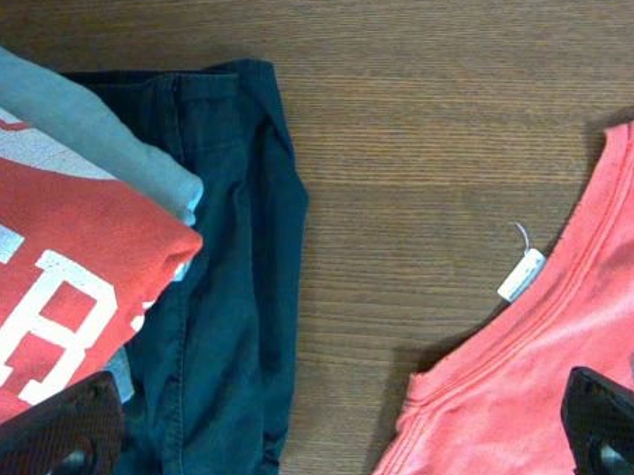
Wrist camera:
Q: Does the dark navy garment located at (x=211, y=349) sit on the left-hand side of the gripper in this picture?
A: Yes.
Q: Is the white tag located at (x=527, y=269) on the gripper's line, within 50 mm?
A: No.
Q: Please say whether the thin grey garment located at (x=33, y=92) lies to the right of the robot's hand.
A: No.
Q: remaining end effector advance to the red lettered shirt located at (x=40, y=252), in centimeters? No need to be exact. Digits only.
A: 7
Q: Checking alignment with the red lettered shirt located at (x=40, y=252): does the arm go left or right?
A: left
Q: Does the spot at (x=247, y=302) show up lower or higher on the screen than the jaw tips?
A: Higher.
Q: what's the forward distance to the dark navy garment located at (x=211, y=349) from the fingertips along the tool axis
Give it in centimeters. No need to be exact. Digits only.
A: 10
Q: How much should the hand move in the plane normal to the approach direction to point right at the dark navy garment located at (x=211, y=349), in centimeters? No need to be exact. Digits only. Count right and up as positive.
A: (-7, -8)
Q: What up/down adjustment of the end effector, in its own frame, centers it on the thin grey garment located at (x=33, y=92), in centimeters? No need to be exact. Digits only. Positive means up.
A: 4
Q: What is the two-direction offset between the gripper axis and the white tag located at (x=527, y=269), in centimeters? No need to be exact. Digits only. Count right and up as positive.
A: (10, -6)
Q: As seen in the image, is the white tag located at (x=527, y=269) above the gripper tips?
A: Yes.
